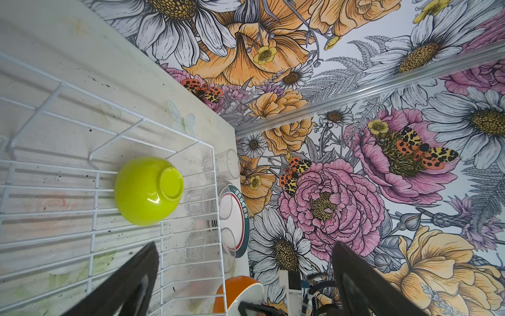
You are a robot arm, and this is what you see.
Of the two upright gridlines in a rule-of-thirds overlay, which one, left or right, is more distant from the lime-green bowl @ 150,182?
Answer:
right
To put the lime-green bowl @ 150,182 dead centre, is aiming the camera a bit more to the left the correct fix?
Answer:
yes
